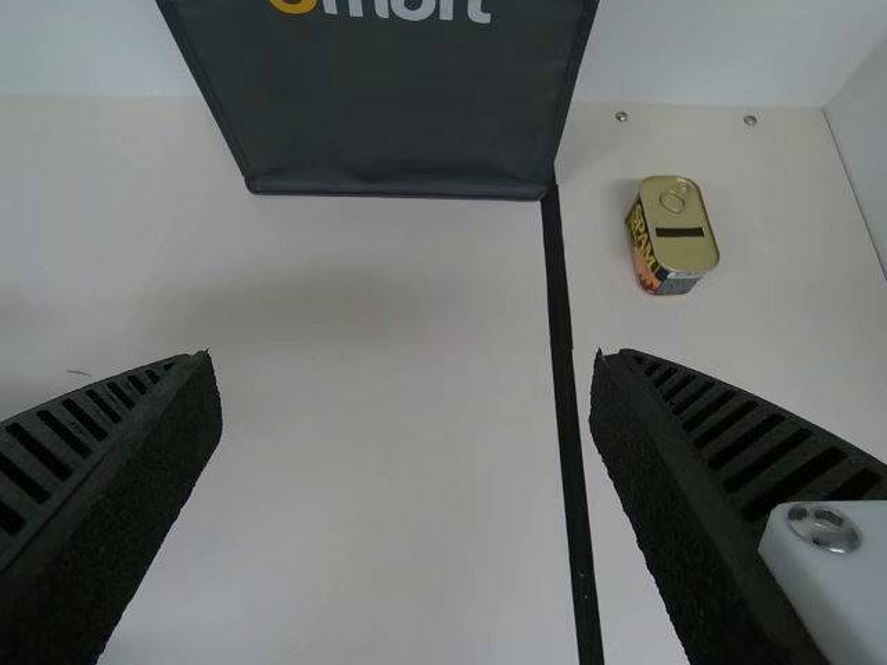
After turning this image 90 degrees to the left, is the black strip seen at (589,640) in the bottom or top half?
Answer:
Top.
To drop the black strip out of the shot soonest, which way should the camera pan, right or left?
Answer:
Left.
